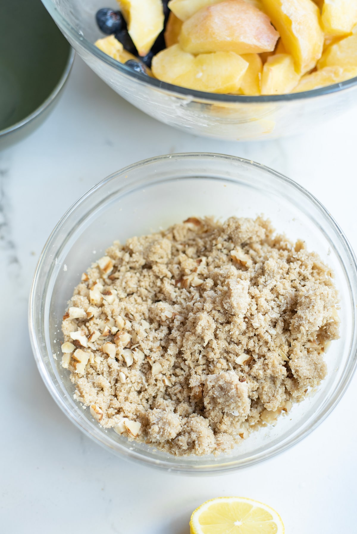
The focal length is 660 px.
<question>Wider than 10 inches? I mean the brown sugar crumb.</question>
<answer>No.</answer>
